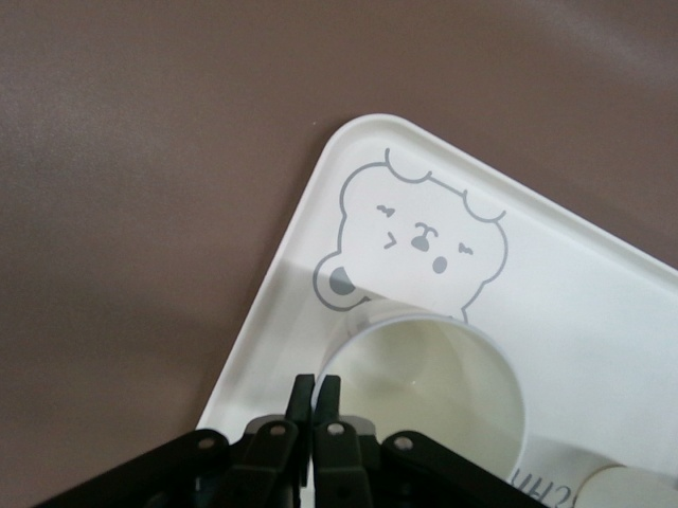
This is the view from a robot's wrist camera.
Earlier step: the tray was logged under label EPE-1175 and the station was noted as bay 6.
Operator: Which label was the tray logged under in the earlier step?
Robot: The tray was logged under label EPE-1175.
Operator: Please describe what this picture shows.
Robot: A black gripper reaches over a white tray with a grey cartoon bear printed on it and a white cup standing on it, all on a brown surface.
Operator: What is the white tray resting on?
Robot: A brown surface
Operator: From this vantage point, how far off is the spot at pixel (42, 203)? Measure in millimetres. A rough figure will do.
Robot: 192
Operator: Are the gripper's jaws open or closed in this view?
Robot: Closed, or nearly so
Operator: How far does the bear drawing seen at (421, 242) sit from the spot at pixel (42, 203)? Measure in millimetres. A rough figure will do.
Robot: 188
